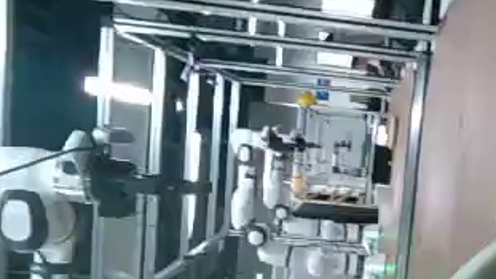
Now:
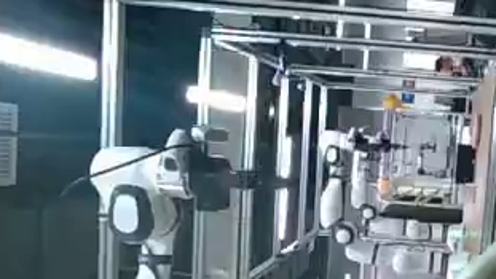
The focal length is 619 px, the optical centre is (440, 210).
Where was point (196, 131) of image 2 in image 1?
[99, 133]
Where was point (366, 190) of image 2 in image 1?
[279, 190]
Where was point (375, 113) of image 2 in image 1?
[288, 110]
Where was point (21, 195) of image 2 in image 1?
out of view
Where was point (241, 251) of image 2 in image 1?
[145, 252]
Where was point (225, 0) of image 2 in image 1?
out of view
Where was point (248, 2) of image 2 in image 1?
out of view
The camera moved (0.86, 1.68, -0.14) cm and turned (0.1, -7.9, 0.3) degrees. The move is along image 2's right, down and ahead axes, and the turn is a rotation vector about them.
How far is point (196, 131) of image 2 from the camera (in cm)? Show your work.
In image 1: (99, 133)
Lens distortion: small
Corrected for the turn = (99, 133) rotated by (-0.1, 7.9, -0.3) degrees = (203, 140)
Parallax in y = 140 - 131 = 9 px, too small to triangulate
Depth ~ 110.4 cm
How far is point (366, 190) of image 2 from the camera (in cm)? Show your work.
In image 1: (279, 190)
Lens distortion: small
Corrected for the turn = (279, 190) rotated by (-0.1, 7.9, -0.3) degrees = (367, 192)
Parallax in y = 192 - 190 = 2 px, too small to triangulate
Depth ~ 388.4 cm
